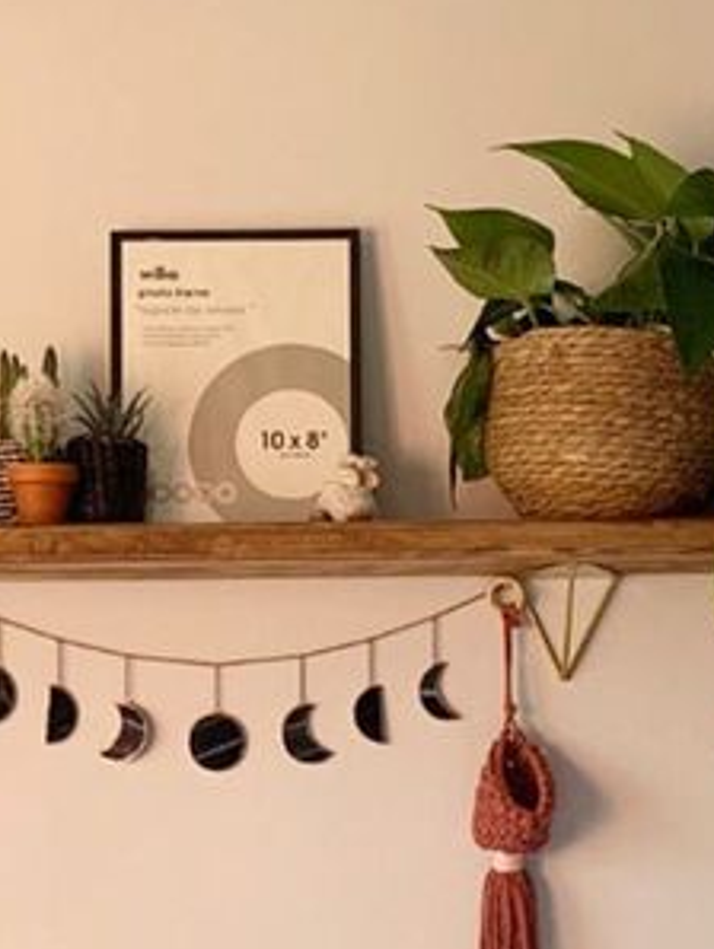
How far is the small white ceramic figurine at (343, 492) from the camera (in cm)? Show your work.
Edges: (349, 454), (348, 522)
True span ≈ 5.7 cm
Span in pixels = √((349 - 348)² + (522 - 454)²) = 68 px
Focal length ≈ 1540 px
Depth = focal length × true span / span in pixels = 1540 × 5.7 / 68 = 129.1 cm
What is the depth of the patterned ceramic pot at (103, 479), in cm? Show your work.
Edges: (108, 438), (108, 524)
True span ≈ 7.1 cm
Span in pixels = 524 - 438 = 86 px
Depth = focal length × true span / span in pixels = 1540 × 7.1 / 86 = 127.1 cm
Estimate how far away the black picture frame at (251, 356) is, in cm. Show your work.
Edges: (234, 229), (234, 521)
True span ≈ 25.9 cm
Span in pixels = 521 - 229 = 292 px
Depth = focal length × true span / span in pixels = 1540 × 25.9 / 292 = 136.6 cm
